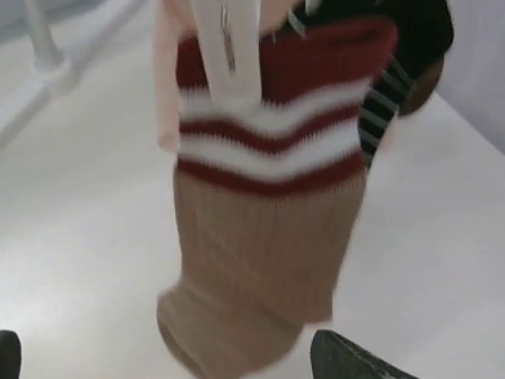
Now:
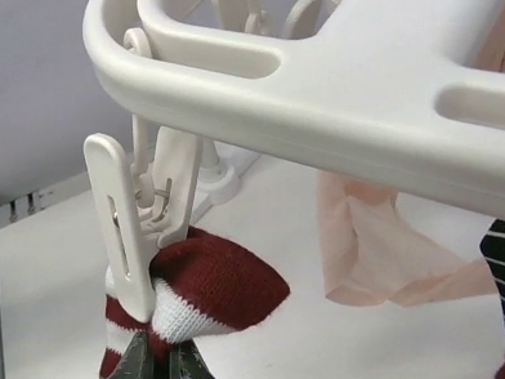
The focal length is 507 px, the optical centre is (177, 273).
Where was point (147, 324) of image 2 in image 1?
moved
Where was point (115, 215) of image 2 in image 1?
moved
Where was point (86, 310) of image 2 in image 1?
out of view
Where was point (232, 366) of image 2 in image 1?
[79, 248]
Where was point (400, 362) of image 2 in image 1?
hidden
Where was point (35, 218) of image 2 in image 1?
out of view
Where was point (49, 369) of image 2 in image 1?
out of view
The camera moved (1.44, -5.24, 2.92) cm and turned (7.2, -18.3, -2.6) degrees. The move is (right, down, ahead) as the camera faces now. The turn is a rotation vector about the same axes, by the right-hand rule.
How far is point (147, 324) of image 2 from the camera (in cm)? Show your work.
Same point in image 1: it moved, so can't triangulate
Estimated depth ≈ 13.2 cm
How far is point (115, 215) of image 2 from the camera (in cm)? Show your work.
Same point in image 1: it moved, so can't triangulate
Estimated depth ≈ 12.1 cm
